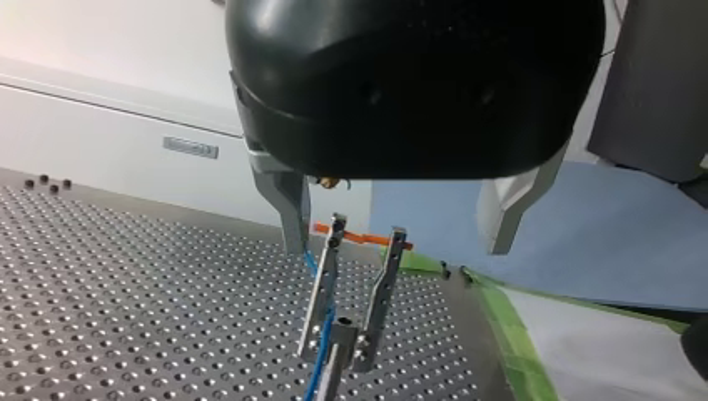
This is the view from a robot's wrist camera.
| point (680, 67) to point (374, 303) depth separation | 838 mm |
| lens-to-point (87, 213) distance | 577 mm |
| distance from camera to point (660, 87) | 1093 mm |
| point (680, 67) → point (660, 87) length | 59 mm |
